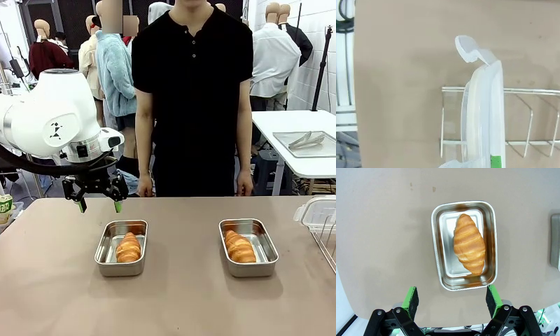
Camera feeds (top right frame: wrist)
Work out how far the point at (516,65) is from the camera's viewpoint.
Somewhere near 38.4 cm.
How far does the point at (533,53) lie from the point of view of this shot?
The depth is 38.2 cm.
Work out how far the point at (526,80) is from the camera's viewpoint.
About 38.9 cm from the camera.
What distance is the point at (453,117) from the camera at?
About 39.3 cm from the camera.
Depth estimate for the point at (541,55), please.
Looks like 38.3 cm.
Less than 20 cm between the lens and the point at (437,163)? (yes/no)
No.
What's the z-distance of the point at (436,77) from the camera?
The camera is 38.4 cm from the point at (436,77).
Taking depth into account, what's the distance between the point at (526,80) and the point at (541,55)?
4.9 cm
